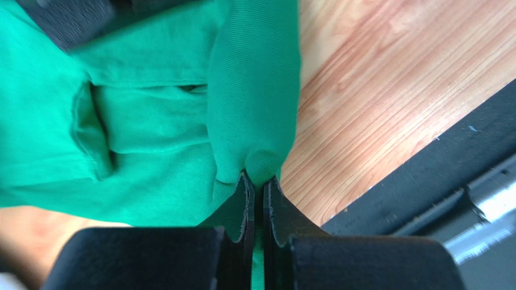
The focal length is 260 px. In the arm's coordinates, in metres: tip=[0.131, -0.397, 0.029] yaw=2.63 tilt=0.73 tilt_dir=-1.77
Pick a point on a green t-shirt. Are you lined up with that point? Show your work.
Green t-shirt: at (152, 121)
Going straight down, the gripper lands at: (268, 172)
Offset right in the picture ~ -0.082 m
Offset up in the picture ~ 0.030 m
Picture right, in the arm's axes = (cos(yaw), sin(yaw)) = (cos(2.63), sin(2.63)) = (-0.872, 0.490)
Picture up, in the arm's axes = (-sin(yaw), cos(yaw)) = (-0.490, -0.872)
Move = offset right * picture right + offset up * picture up = -0.082 * (-0.872, 0.490) + 0.030 * (-0.490, -0.872) = (0.057, -0.066) m
Target = tip + move = (0.131, -0.397) + (0.057, -0.066) = (0.188, -0.463) m
Length of the move = sqrt(0.057**2 + (-0.066)**2) = 0.087 m
Lined up (within 0.02 m)? 0.087 >= 0.02, so no
